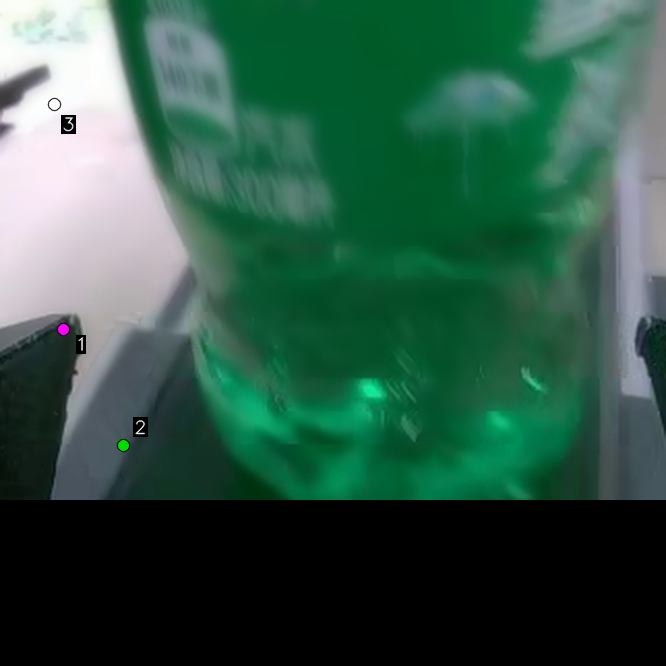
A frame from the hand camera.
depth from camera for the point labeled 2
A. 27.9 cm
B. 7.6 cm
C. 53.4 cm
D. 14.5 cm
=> D
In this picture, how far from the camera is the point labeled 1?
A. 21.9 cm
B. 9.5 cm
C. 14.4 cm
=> B
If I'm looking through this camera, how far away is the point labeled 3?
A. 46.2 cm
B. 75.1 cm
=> A
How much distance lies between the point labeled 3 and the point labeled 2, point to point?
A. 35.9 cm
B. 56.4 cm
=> A
